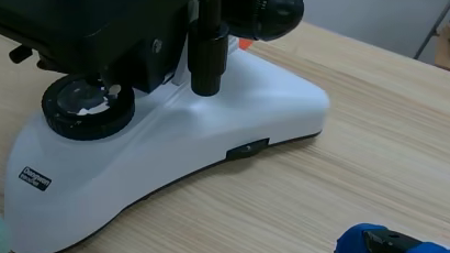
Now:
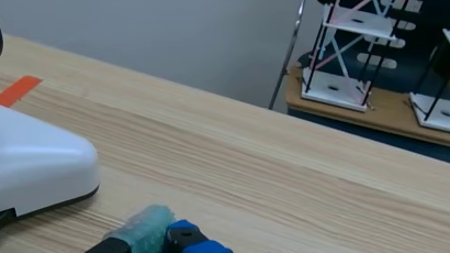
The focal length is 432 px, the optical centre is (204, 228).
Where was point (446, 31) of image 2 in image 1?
out of view
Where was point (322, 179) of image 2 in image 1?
out of view
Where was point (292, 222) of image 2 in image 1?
out of view
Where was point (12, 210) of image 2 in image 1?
[267, 140]
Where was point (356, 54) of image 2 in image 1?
out of view
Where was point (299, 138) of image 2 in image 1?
out of view
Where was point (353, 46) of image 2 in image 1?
out of view
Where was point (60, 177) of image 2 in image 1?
[303, 118]
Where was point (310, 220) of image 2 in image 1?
out of view
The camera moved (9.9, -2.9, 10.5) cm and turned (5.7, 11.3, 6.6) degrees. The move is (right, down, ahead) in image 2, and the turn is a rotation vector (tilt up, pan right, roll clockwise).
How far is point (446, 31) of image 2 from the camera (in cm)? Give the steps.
In image 1: out of view, so can't triangulate
Depth ≈ 94.9 cm
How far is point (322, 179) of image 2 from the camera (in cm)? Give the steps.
In image 1: out of view, so can't triangulate
Depth ≈ 37.0 cm
